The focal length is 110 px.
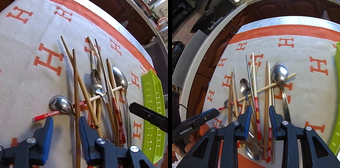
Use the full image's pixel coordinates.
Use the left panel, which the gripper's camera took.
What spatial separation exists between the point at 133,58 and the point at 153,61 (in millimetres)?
701

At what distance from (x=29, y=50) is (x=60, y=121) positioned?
0.388 ft

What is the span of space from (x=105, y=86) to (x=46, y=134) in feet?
0.544

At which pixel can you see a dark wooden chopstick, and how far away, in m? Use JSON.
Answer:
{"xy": [76, 113], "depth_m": 0.155}

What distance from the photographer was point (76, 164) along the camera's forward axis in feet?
0.441

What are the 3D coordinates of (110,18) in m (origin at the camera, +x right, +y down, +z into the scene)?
(0.118, -0.268, 0.398)

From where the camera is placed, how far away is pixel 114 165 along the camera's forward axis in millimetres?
52

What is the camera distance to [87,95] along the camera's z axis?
171 millimetres

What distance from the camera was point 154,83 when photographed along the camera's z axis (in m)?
0.398

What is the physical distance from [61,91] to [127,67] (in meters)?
0.230

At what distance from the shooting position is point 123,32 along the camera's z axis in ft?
1.399

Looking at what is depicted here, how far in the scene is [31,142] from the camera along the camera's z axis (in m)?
0.068

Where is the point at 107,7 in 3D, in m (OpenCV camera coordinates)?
(0.223, -0.632, 0.757)

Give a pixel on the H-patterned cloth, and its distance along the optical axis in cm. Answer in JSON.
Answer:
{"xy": [6, 45], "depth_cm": 13.2}

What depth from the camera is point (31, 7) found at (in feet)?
0.604

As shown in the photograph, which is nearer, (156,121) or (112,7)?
(156,121)

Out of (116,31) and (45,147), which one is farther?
(116,31)

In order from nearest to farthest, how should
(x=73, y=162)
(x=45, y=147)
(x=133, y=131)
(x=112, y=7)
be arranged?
(x=45, y=147), (x=73, y=162), (x=133, y=131), (x=112, y=7)

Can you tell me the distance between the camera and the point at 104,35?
0.298 m
